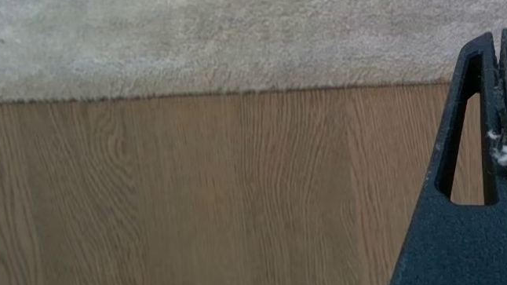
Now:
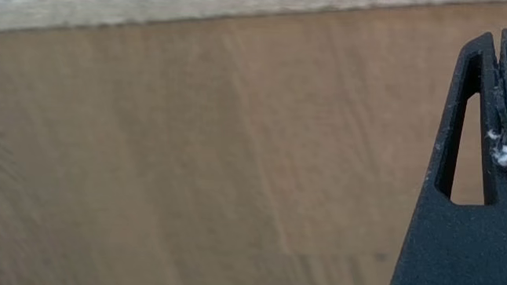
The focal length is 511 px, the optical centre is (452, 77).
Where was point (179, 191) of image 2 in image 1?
[278, 251]
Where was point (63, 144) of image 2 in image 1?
[183, 201]
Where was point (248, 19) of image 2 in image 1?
[370, 89]
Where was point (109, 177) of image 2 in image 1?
[216, 235]
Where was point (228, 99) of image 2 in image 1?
[341, 159]
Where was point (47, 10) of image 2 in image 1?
[207, 78]
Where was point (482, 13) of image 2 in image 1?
out of view
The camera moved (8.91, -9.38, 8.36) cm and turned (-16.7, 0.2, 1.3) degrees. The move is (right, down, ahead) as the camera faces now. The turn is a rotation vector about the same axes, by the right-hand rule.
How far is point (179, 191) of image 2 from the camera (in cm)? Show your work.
Match in image 1: (278, 251)
Lens distortion: small
Corrected for the turn = (278, 251) rotated by (16.7, -0.2, -1.3) degrees = (288, 100)
Disparity in x = 288 − 179 = 109 px
Pixels from centre = 288 − 452 = -164 px
Depth = (focal length × move right − pixels from centre × move ahead) ÷ disparity = (511 × 8.91 − (-164) × 8.36) ÷ 109 = (4553.01 − (-1371.04)) ÷ 109 = 5924.05 ÷ 109 = 54.3 cm
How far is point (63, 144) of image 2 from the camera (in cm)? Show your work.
Match in image 1: (183, 201)
Lens distortion: small
Corrected for the turn = (183, 201) rotated by (16.7, -0.2, -1.3) degrees = (190, 56)
Disparity in x = 190 − 63 = 127 px
Pixels from centre = 190 − 452 = -262 px
Depth = (focal length × move right − pixels from centre × move ahead) ÷ disparity = (511 × 8.91 − (-262) × 8.36) ÷ 127 = (4553.01 − (-2190.32)) ÷ 127 = 6743.33 ÷ 127 = 53.1 cm
